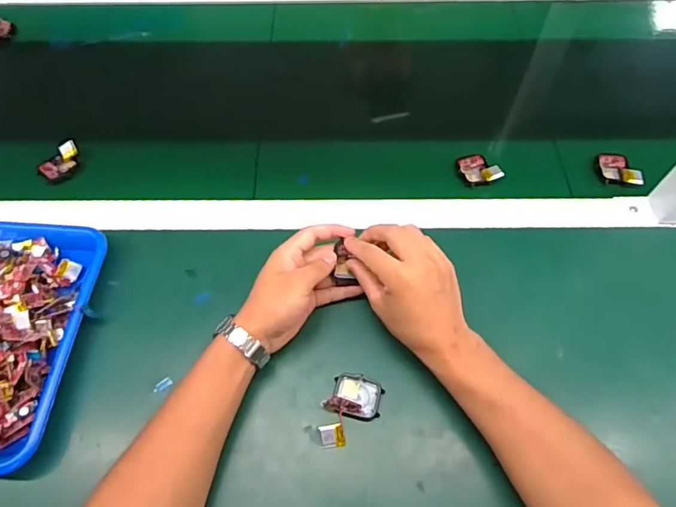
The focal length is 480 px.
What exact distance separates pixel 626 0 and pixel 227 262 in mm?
723

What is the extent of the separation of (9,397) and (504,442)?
436 mm

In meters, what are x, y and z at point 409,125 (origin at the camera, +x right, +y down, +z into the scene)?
(0.172, -0.309, 1.148)

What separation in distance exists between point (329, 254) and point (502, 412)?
0.696 ft

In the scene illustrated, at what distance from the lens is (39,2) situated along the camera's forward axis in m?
0.79

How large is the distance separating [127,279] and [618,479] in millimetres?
485

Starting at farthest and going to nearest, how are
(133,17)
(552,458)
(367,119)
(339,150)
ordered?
(367,119), (133,17), (339,150), (552,458)

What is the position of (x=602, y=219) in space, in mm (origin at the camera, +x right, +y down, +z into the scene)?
(304, -39, 548)

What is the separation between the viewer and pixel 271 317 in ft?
1.39

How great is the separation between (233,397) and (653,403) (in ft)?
1.32

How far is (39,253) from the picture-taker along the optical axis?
0.51 metres

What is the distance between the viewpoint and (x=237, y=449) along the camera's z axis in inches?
17.20

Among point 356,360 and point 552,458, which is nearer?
point 552,458

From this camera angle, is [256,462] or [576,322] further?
[576,322]

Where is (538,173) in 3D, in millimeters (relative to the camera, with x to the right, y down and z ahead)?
(252, -101, 602)

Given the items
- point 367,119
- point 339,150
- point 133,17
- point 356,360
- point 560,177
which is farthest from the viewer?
point 367,119

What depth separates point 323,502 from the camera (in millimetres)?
416

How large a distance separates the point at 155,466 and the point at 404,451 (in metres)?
0.21

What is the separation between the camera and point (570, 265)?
1.764ft

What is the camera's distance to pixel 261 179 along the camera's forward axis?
0.59 metres

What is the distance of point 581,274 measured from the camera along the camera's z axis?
533 mm

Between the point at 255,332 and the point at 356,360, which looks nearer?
the point at 255,332

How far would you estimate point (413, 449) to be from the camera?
435 mm
